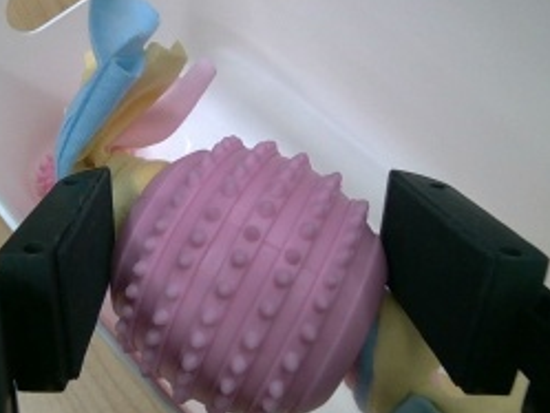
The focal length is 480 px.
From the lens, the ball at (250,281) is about 8.4 cm away.
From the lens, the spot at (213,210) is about 8.7 cm away.
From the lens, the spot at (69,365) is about 7.1 cm away.
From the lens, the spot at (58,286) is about 6.6 cm away.
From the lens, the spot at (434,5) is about 20.7 cm away.
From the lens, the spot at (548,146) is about 21.1 cm away.
